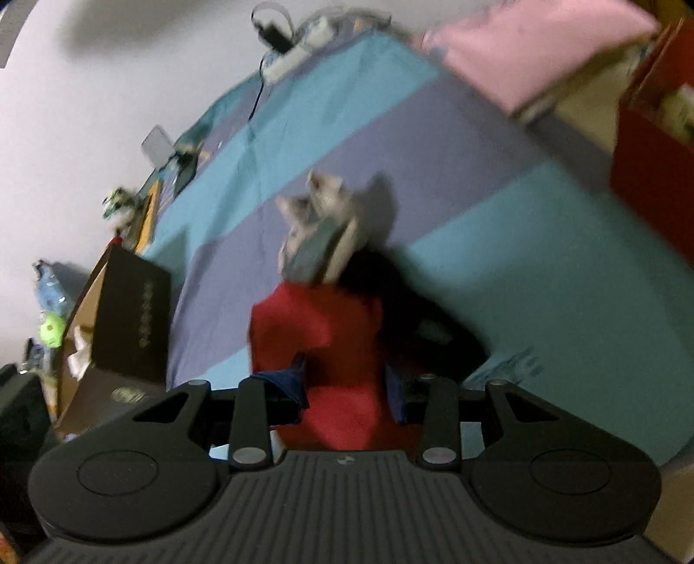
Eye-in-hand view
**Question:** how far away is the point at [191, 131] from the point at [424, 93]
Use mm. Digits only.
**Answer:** 592

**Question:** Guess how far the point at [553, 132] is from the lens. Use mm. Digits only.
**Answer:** 313

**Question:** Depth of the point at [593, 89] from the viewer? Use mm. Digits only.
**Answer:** 294

